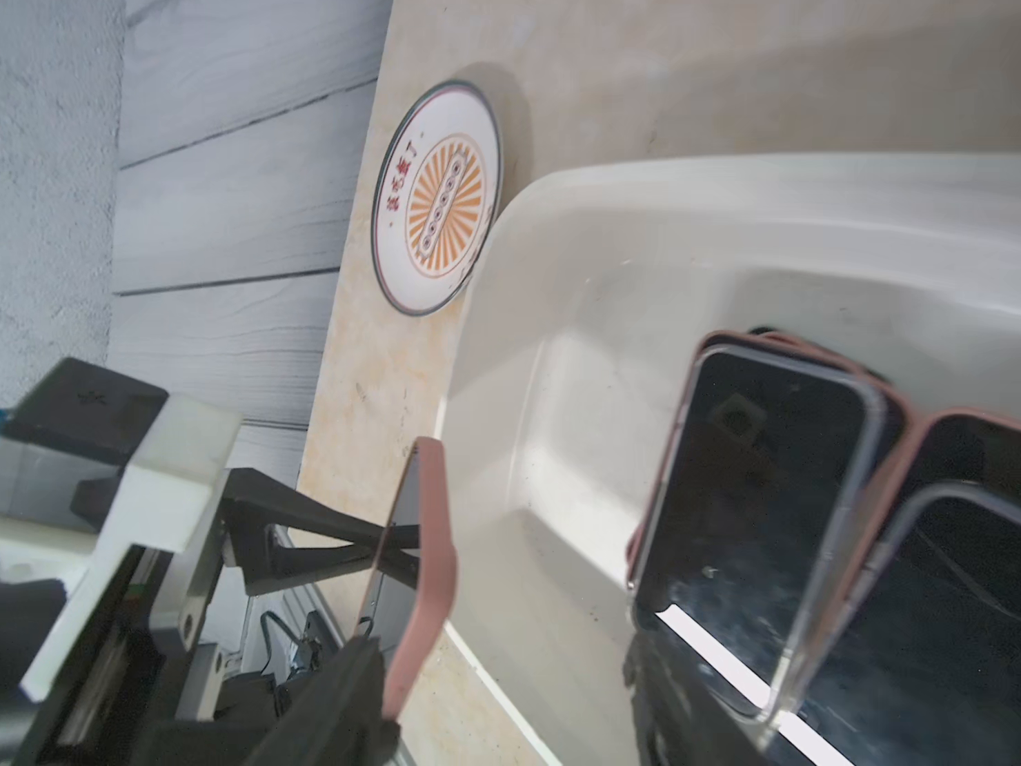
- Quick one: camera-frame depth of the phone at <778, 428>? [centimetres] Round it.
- Roughly 20 centimetres
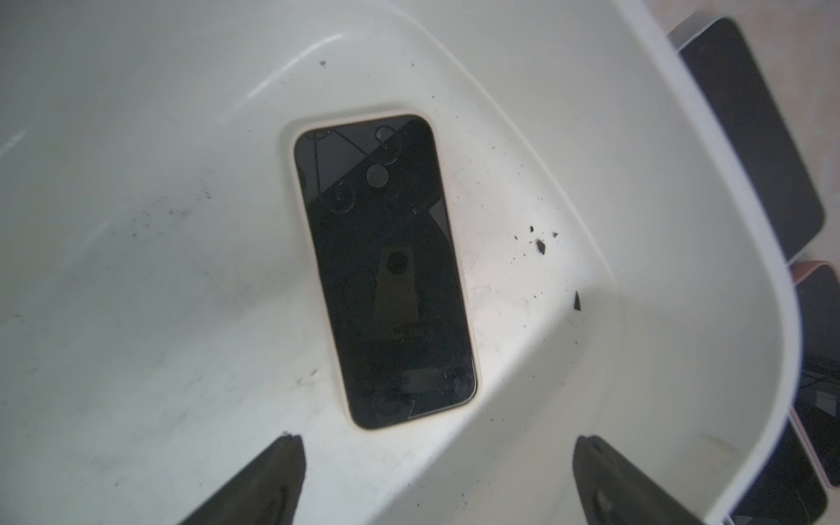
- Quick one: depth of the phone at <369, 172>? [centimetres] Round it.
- Roughly 15 centimetres
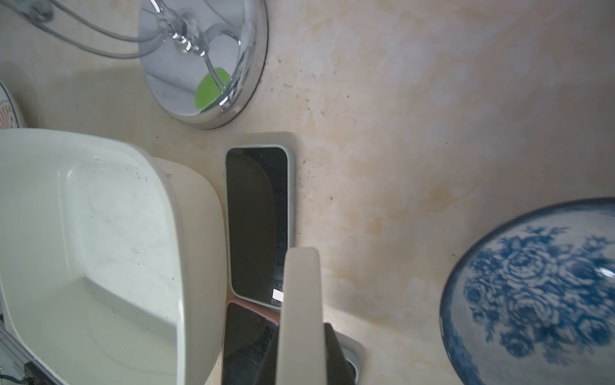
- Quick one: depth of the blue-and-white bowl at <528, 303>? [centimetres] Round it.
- Roughly 14 centimetres
